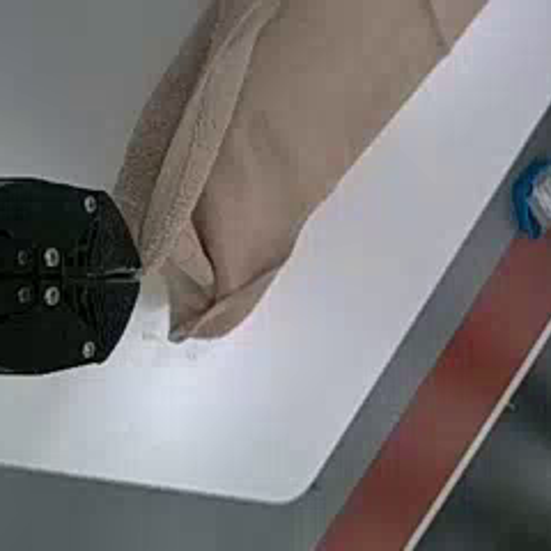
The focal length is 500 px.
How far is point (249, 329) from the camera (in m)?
0.485
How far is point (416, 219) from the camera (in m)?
0.573
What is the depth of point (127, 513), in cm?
152.6
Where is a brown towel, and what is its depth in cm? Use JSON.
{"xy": [292, 76], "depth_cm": 39.1}
